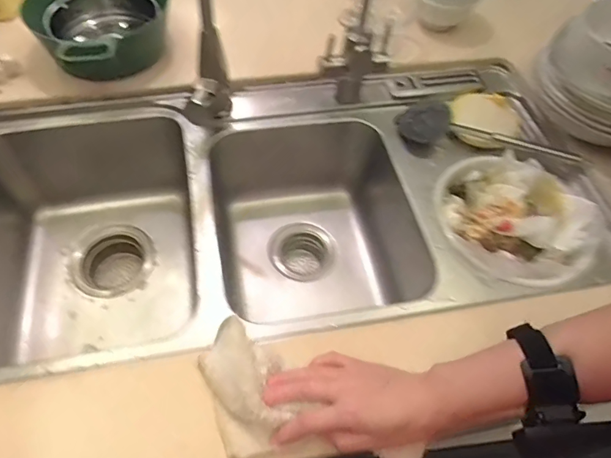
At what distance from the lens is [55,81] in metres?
0.655

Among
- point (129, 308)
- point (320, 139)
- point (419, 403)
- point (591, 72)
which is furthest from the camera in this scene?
point (320, 139)

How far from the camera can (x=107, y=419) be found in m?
0.414

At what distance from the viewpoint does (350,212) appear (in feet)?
2.604

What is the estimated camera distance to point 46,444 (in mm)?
400

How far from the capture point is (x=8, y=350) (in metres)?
0.621

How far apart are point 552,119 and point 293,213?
43.6 cm

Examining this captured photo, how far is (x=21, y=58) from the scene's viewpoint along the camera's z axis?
0.670m

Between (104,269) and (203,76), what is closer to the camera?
(203,76)

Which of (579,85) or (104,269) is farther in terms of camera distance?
(104,269)

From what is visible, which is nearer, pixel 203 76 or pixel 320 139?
pixel 203 76

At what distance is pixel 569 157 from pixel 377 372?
500mm

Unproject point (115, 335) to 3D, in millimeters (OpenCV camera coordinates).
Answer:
(-304, 170, 681)

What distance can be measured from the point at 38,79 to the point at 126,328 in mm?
421

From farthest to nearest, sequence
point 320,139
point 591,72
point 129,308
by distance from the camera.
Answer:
point 320,139 > point 129,308 > point 591,72

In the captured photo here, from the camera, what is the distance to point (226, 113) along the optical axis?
26.91 inches

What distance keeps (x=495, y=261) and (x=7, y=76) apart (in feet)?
2.541

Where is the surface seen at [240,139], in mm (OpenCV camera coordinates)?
(-132, -181, 867)

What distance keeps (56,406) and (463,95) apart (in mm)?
758

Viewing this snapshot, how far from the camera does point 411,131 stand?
2.322 ft

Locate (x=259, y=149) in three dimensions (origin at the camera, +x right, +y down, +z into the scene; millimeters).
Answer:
(-94, -159, 867)

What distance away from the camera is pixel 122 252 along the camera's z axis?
0.838m

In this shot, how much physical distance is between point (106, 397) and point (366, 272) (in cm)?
46.2
